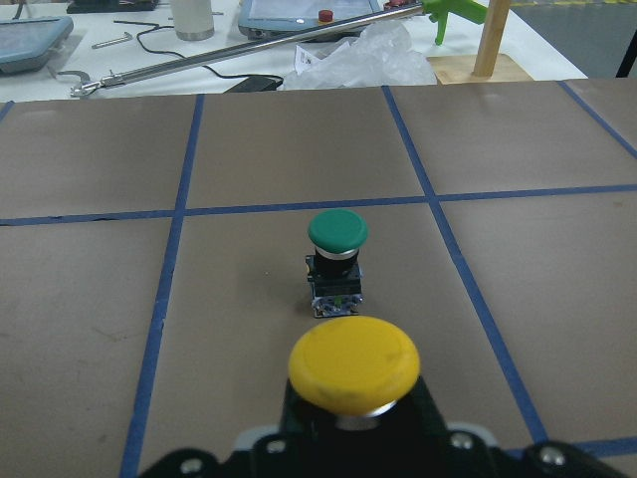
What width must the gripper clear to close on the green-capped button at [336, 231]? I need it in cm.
Approximately 3.7cm.
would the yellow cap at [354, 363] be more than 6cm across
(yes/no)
No.
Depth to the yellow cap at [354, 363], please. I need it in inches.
It's about 5.5in away.
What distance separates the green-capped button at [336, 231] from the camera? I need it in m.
0.292m.
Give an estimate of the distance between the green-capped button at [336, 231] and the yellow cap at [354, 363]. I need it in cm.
The distance is about 15.8cm.
